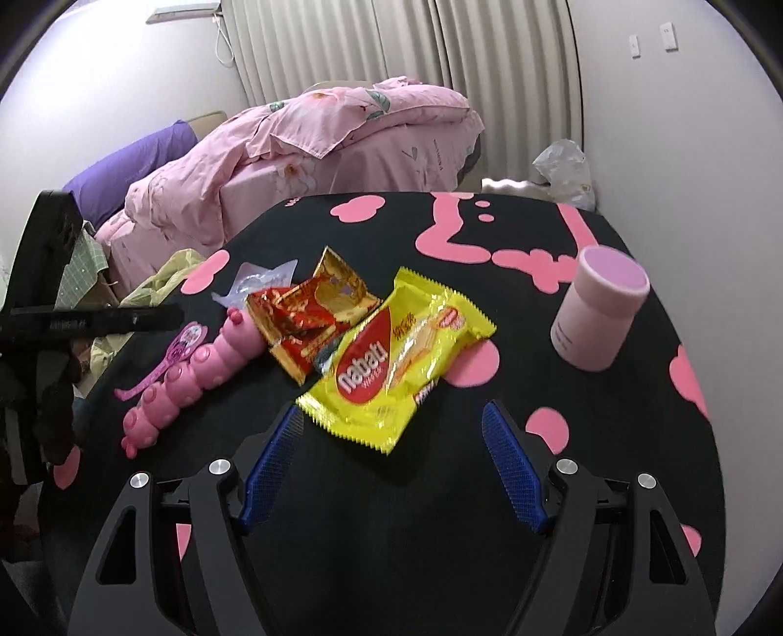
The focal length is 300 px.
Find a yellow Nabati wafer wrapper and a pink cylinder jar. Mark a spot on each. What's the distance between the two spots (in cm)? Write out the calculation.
Yellow Nabati wafer wrapper: pixel (391, 356), depth ~ 17.9 cm
Pink cylinder jar: pixel (596, 307), depth ~ 14.2 cm
Offset in the image plane ~ 11.9 cm
Depth offset = 17.9 - 14.2 = 3.7 cm
Distance = sqrt(offset in the image plane**2 + depth offset**2) = sqrt(11.9**2 + 3.7**2) = 12.5 cm
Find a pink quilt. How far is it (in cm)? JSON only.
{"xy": [318, 146], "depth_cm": 38.4}
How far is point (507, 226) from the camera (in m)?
0.310
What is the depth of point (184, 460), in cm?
14.3
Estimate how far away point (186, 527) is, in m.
0.112
